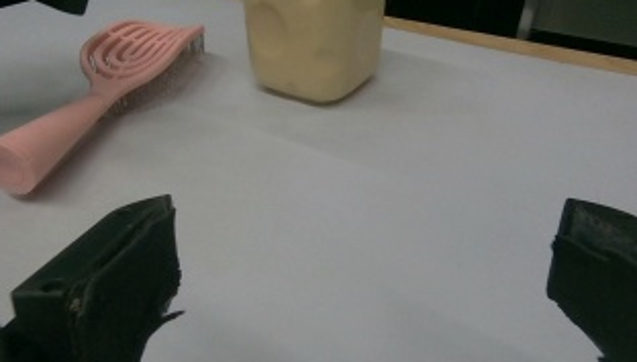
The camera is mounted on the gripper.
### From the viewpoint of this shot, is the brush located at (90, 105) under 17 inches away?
Yes.

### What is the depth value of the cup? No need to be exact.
11 inches.

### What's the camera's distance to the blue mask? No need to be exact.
No blue mask visible.

